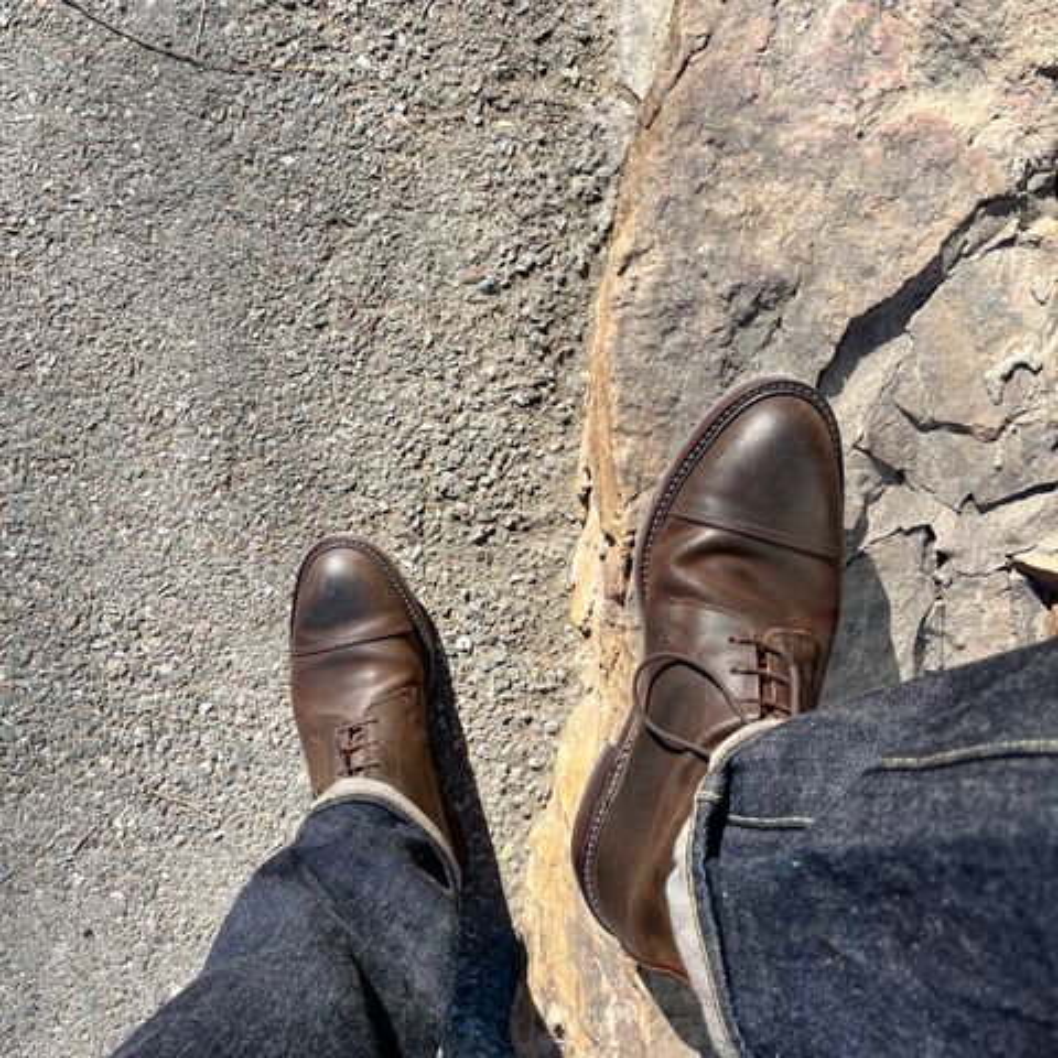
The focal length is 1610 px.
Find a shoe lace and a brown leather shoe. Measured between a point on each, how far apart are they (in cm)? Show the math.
Shoe lace: at (719, 684), depth ~ 88.4 cm
Brown leather shoe: at (715, 635), depth ~ 90.1 cm
Difference in the image plane ~ 2.5 cm
Depth difference = 90.1 - 88.4 = 1.7 cm
Distance = sqrt(difference in the image plane**2 + depth difference**2) = sqrt(2.5**2 + 1.7**2) = 3.0 cm
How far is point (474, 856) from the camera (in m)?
1.018
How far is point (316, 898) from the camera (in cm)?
90.0
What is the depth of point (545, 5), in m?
0.970
